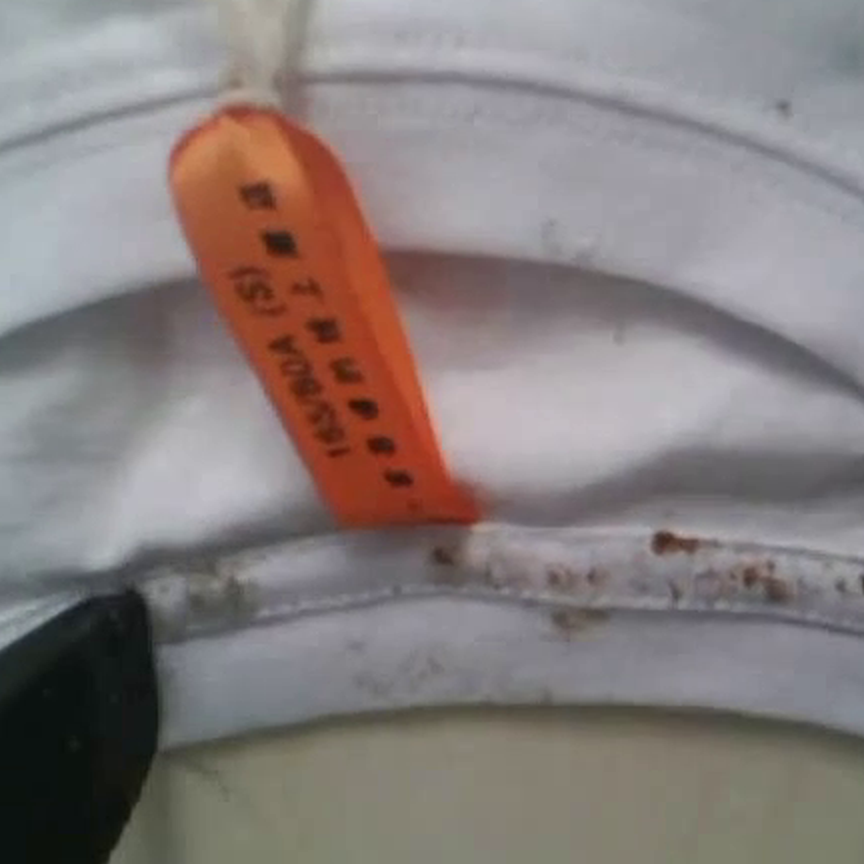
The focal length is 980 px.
### How much must you move, and which ways, to put your fingers on the orange neck tag at <321, 353>?
A: 0.02 m to the left, 0.04 m down, 0.01 m back
B: 0.02 m to the right, 0.04 m down, 0.01 m back
C: 0.02 m to the right, 0.04 m up, 0.01 m back
D: 0.02 m to the left, 0.04 m up, 0.01 m back
D

### How much must you move, and which ways, to put your fingers on the collar at <699, 653>? No need to be exact.
0.02 m to the right, 0.00 m up, 0.00 m forward

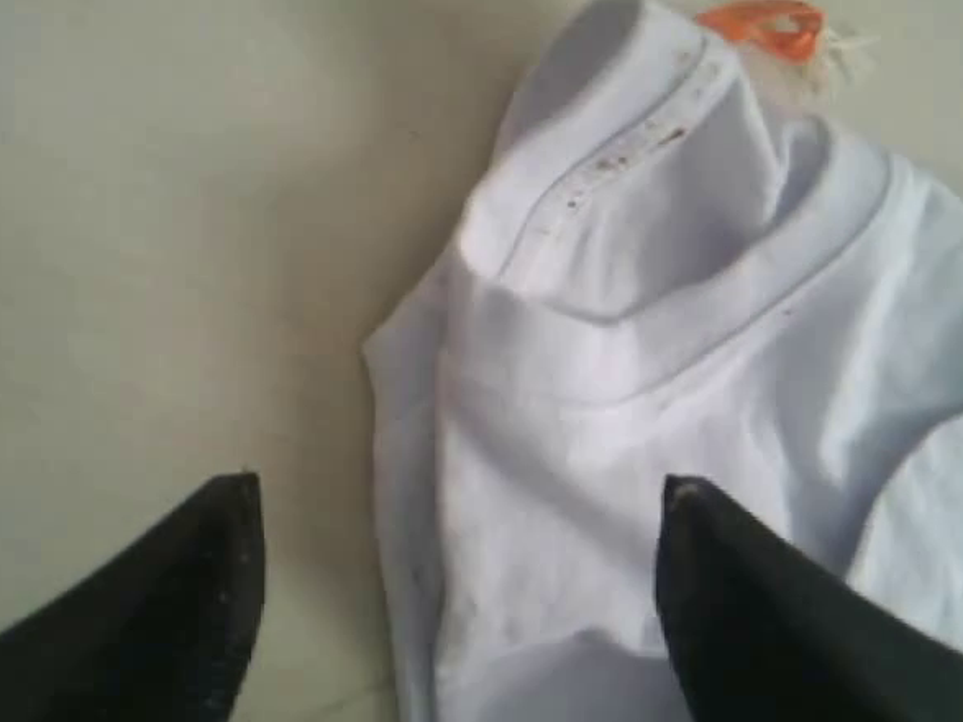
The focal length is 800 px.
### How much must you move, and which ways, to put your fingers on the orange tag at <763, 25>?
A: 0.08 m to the left, 0.07 m down, 0.12 m forward
B: 0.08 m to the right, 0.07 m up, 0.12 m forward
C: 0.08 m to the left, 0.07 m up, 0.12 m forward
D: 0.08 m to the right, 0.07 m down, 0.12 m forward
B

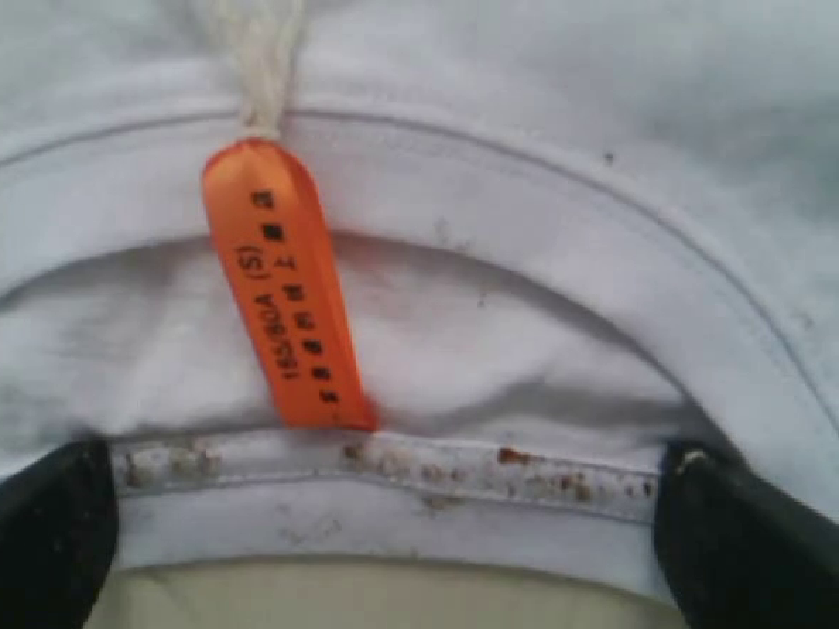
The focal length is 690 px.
### How much must you move, and which ways, to put your fingers on the orange neck tag at <288, 297>?
A: 0.01 m to the left, 0.04 m down, 0.01 m back
B: 0.01 m to the left, 0.04 m up, 0.01 m back
B

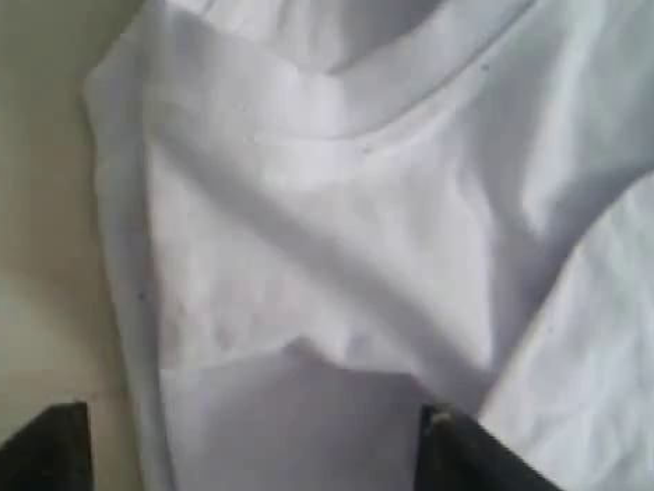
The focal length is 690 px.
### How much must you move, and which ways, to put your fingers on the shirt at <366, 218>?
A: 0.03 m to the right, 0.03 m down, 0.06 m forward
B: 0.03 m to the right, 0.03 m up, 0.06 m forward
C: 0.03 m to the left, 0.03 m down, 0.06 m forward
D: 0.03 m to the left, 0.03 m up, 0.06 m forward
B

